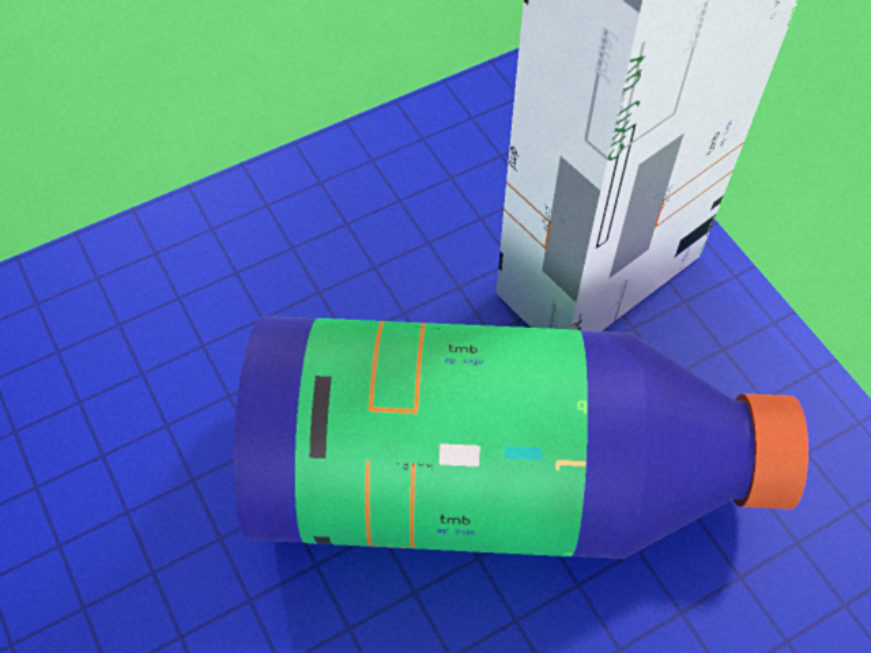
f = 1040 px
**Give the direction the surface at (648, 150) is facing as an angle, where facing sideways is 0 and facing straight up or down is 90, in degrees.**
Approximately 0 degrees.

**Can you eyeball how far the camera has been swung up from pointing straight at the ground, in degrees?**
Approximately 31 degrees.

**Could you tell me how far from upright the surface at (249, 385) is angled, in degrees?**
Approximately 86 degrees.

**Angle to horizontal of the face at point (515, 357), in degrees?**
Approximately 18 degrees.

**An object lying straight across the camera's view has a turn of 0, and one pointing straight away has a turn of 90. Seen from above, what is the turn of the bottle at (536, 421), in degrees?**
Approximately 3 degrees.

